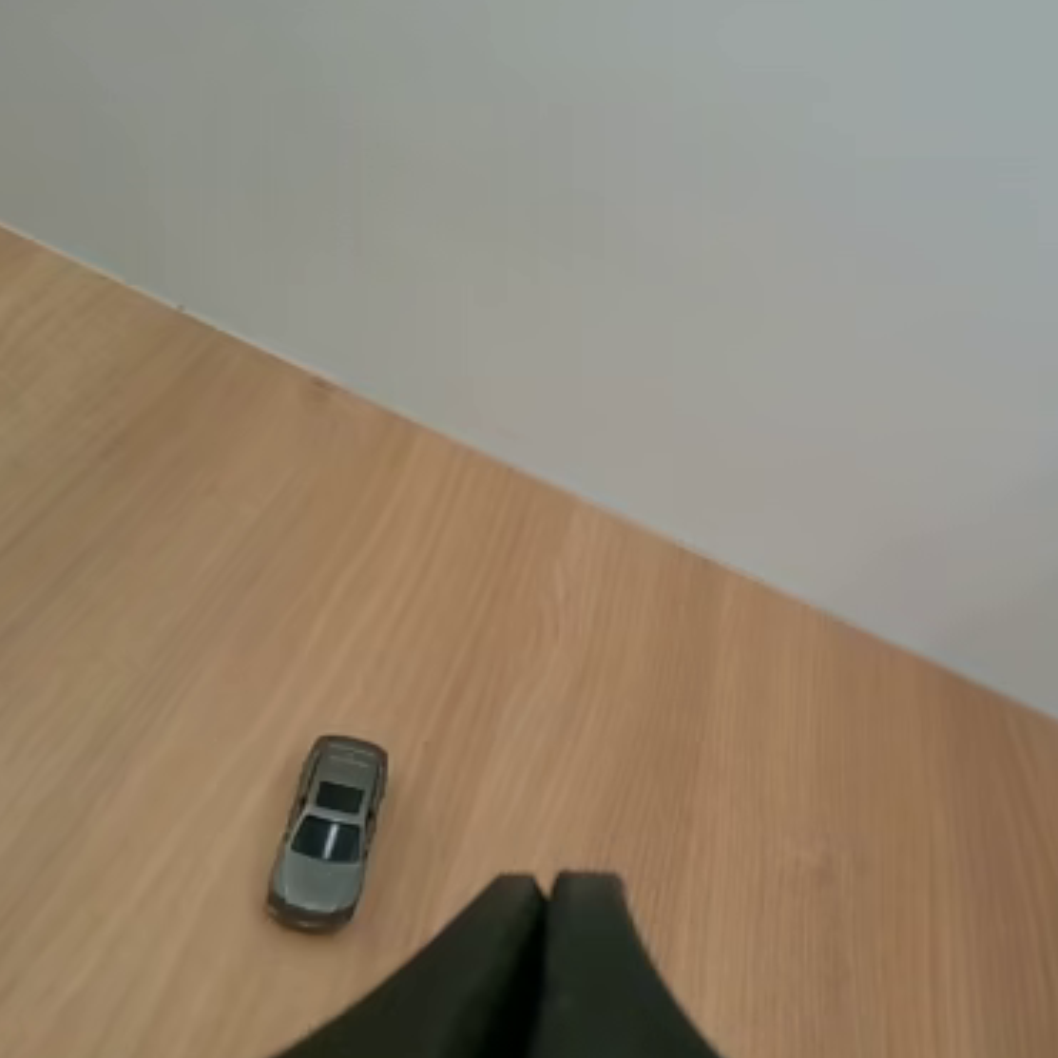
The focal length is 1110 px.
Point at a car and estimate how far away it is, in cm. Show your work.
Pixel: (315, 888)
Endpoints: (307, 927), (349, 740)
Apparent size = sqrt((349 - 307)^2 + (927 - 740)^2) = 192 px
Real size ≈ 6.1 cm
Distance = focal length * real size / apparent size = 1110 * 6.1 / 192 = 35.3 cm
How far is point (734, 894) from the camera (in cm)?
41.8
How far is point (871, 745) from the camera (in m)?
0.517
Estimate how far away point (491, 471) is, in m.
0.530
